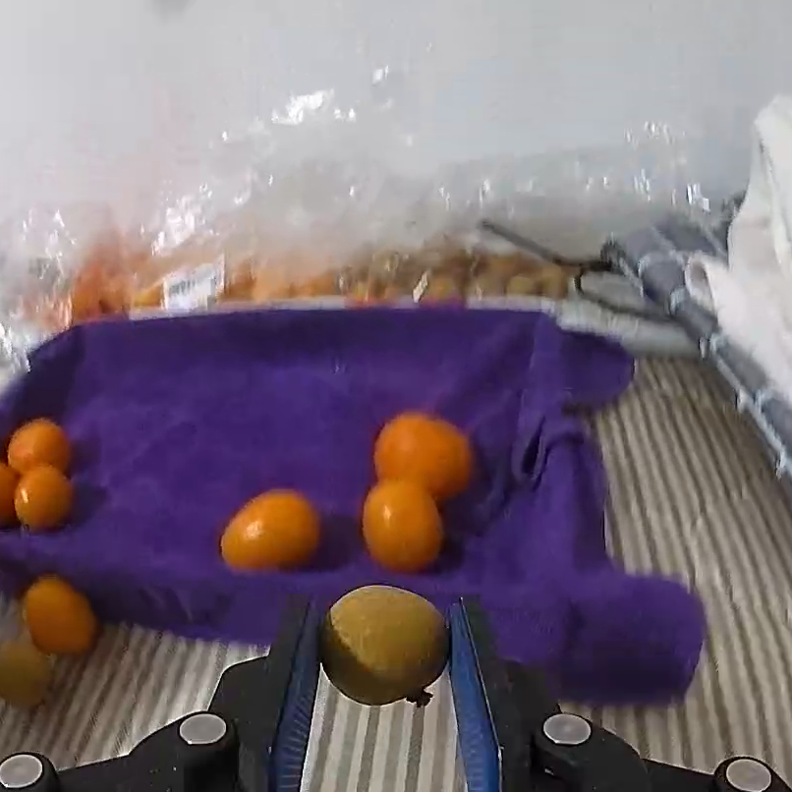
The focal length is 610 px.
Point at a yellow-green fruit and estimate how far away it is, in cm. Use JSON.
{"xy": [385, 645], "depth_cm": 10.9}
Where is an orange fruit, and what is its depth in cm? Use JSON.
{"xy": [59, 615], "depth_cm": 21.8}
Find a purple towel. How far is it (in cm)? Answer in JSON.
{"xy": [275, 382], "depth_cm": 36.0}
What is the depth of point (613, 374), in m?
0.32
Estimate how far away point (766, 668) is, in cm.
18.8
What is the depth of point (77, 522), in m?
0.28
